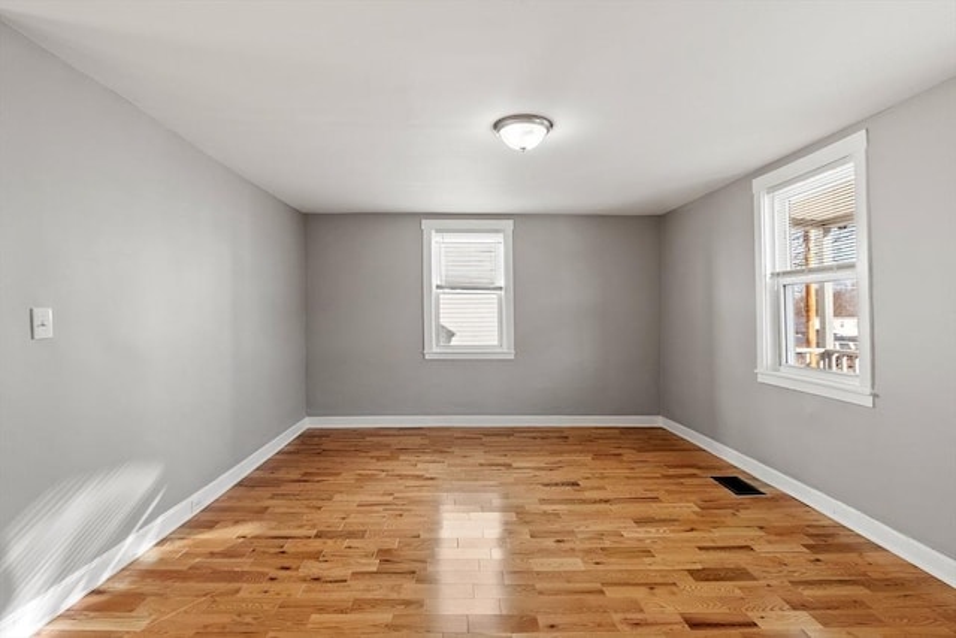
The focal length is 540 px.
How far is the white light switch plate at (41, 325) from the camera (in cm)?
223.0
